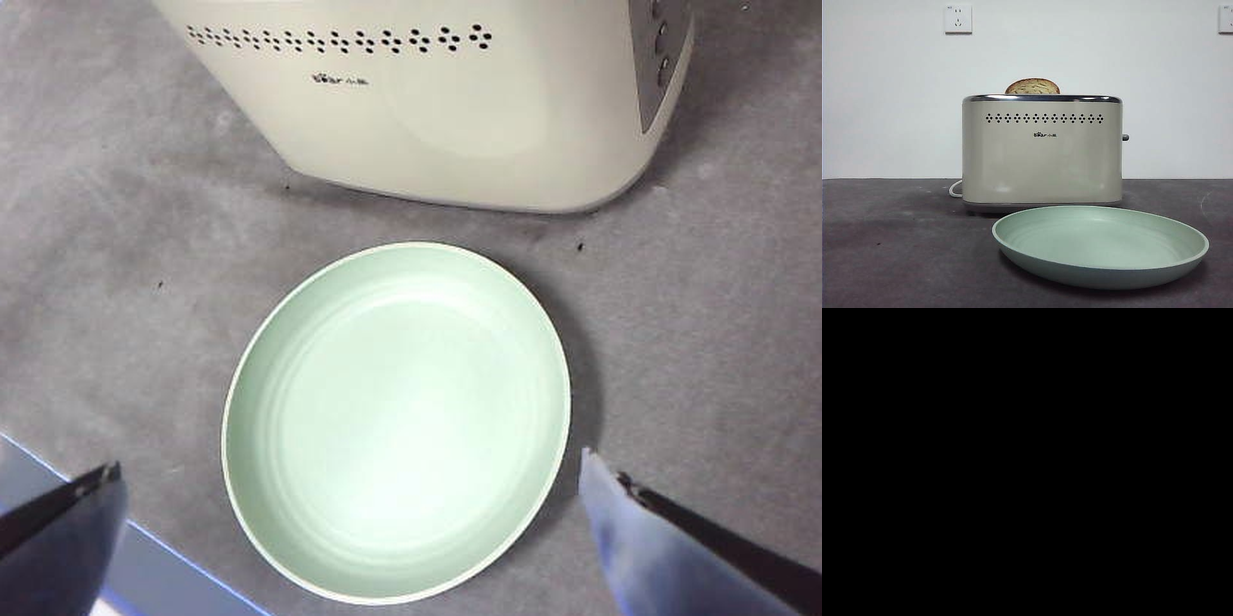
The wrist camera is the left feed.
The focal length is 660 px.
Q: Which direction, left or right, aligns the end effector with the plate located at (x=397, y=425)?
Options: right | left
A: right
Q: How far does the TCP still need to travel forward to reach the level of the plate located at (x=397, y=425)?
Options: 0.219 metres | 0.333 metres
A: 0.219 metres
